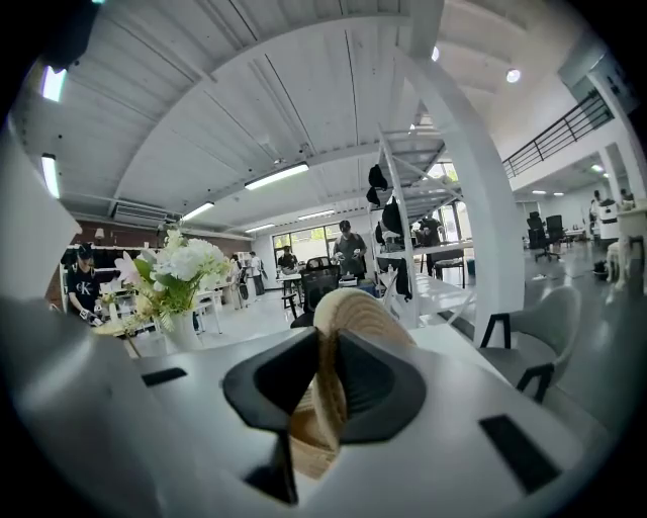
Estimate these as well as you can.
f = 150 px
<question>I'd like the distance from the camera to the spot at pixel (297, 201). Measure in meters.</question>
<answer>Roughly 4.39 meters from the viewpoint.</answer>
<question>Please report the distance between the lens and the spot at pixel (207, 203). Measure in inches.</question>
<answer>It's 103 inches away.</answer>
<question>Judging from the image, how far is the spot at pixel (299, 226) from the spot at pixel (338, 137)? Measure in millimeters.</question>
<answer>Somewhere around 3129 millimeters.</answer>
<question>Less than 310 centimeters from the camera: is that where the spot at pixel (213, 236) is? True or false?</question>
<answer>false</answer>
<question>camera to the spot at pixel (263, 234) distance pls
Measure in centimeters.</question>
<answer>Around 513 centimeters.</answer>
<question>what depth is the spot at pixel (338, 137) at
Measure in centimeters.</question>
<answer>Estimated at 205 centimeters.</answer>
